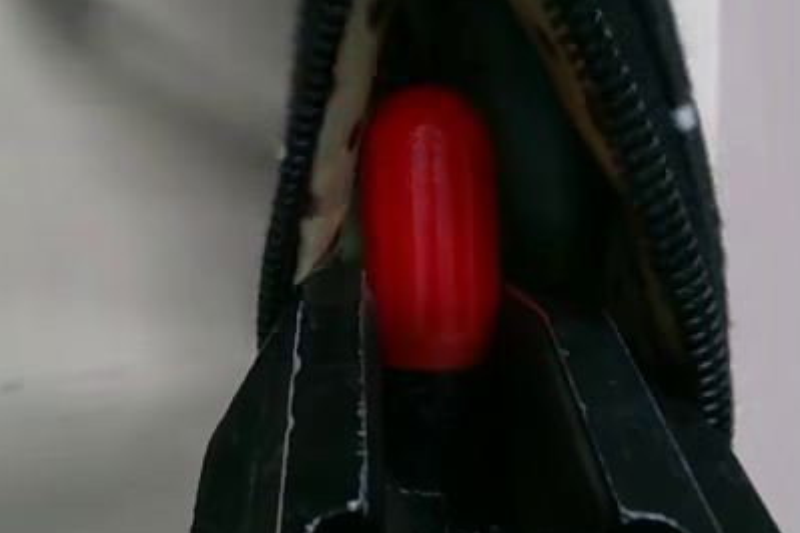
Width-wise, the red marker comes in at 0.6 in.
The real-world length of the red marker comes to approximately 1.2 in.
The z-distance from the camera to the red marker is 3.4 in.
